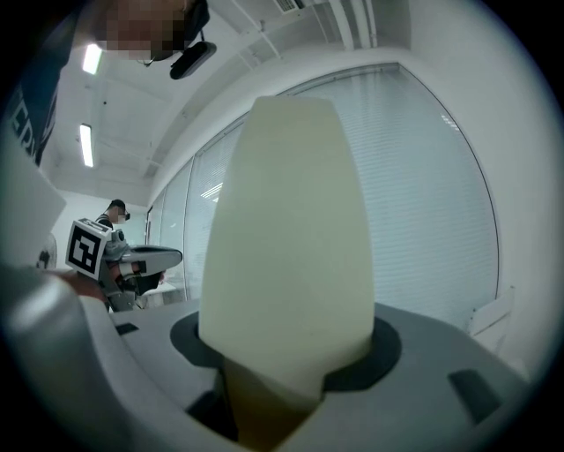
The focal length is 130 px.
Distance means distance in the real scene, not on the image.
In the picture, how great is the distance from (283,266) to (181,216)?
1.630 meters

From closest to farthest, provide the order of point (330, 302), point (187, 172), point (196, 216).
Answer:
1. point (330, 302)
2. point (196, 216)
3. point (187, 172)

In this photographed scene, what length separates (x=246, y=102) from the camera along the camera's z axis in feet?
3.428

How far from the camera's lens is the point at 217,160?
1081 mm

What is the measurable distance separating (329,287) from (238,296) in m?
0.047

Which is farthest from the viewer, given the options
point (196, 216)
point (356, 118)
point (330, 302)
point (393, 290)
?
point (196, 216)

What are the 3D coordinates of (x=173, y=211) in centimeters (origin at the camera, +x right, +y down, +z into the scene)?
(-138.2, -16.4, 140.0)

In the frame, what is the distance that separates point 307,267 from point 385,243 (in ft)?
1.835

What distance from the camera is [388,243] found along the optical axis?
17.63 inches

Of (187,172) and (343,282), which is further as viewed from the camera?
(187,172)

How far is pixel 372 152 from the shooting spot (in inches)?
20.14

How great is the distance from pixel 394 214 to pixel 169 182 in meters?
2.554

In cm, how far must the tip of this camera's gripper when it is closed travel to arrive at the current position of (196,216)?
127.5

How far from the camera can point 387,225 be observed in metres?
0.458

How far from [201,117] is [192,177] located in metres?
1.182

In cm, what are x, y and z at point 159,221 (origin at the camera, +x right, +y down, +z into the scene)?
(-189.8, -5.0, 163.0)

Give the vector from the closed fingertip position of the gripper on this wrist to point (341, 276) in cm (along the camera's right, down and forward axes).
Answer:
(3.8, -2.6, -4.2)

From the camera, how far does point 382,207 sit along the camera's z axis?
1.554 ft

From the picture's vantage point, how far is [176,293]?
46.13 inches

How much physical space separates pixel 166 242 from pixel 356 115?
7.412 ft

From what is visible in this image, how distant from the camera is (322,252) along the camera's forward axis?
6.5cm

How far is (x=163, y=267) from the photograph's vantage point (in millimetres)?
181

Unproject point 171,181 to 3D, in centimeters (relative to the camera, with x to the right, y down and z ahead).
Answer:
(-166.0, -64.1, 159.7)

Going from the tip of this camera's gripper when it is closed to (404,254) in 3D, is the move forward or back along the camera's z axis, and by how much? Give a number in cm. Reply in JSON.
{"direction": "forward", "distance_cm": 30.2}

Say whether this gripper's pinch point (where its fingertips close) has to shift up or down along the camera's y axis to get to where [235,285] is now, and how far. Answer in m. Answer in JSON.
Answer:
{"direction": "up", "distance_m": 0.022}

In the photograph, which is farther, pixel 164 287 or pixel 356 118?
pixel 164 287
